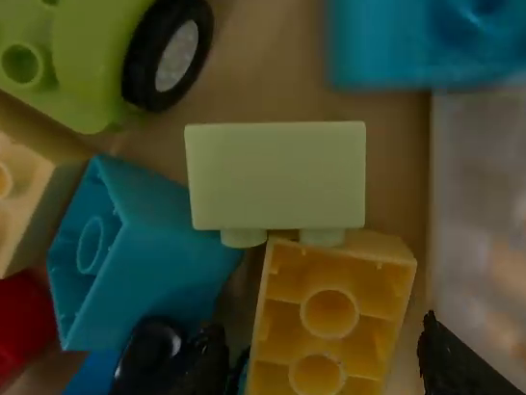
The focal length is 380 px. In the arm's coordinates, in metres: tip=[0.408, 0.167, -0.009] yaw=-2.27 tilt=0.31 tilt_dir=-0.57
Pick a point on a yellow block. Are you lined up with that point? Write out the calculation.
Yellow block: at (323, 334)
Going straight down, the gripper lands at: (318, 344)
Error right in the image ≈ 0.002 m
Error up in the image ≈ 0.008 m
Image right, in the arm's axes = (cos(yaw), sin(yaw)) = (cos(-2.27), sin(-2.27)) = (-0.644, -0.765)
Image up, in the arm's axes = (-sin(yaw), cos(yaw)) = (0.765, -0.644)
Move = error right · image right + error up · image up = 0.002 · (-0.644, -0.765) + 0.008 · (0.765, -0.644) = (0.005, -0.007) m
New position = tip + move = (0.408, 0.167) + (0.005, -0.007) = (0.413, 0.160) m
Length of the move = √(0.005² + (-0.007)²) = 0.009 m
Lined up (within 0.02 m)? 0.009 < 0.02, so yes
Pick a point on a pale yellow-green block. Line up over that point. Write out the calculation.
Pale yellow-green block: at (276, 176)
Going straight down, the gripper lands at: (318, 344)
Error right in the image ≈ -0.006 m
Error up in the image ≈ 0.043 m
Image right, in the arm's axes = (cos(yaw), sin(yaw)) = (cos(-2.27), sin(-2.27)) = (-0.644, -0.765)
Image up, in the arm's axes = (-sin(yaw), cos(yaw)) = (0.765, -0.644)
Move = error right · image right + error up · image up = -0.006 · (-0.644, -0.765) + 0.043 · (0.765, -0.644) = (0.037, -0.023) m
New position = tip + move = (0.408, 0.167) + (0.037, -0.023) = (0.445, 0.144) m
Length of the move = √(0.037² + (-0.023)²) = 0.044 m
Lined up already (within 0.02 m)? 0.044 ≥ 0.02, so no
